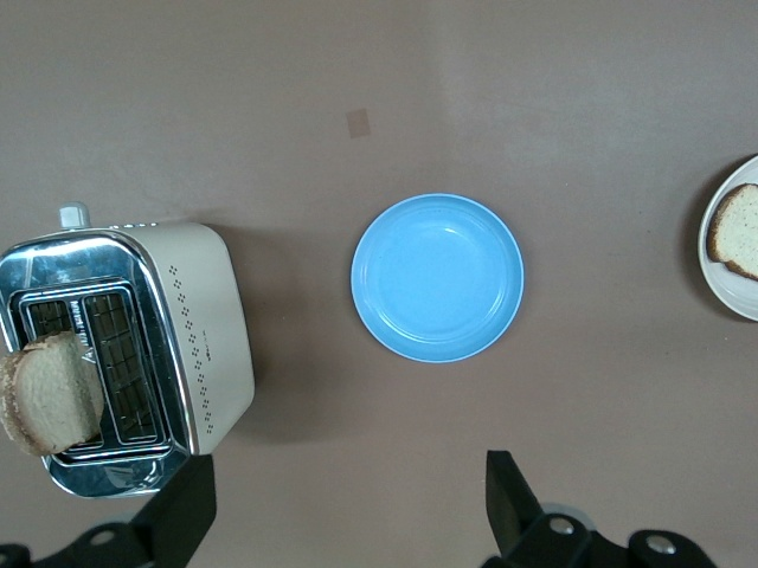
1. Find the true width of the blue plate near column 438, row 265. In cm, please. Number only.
19.7
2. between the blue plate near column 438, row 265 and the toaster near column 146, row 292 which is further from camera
blue plate
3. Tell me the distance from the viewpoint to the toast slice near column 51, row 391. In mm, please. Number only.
390
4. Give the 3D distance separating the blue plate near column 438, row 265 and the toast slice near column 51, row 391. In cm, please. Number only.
40.0
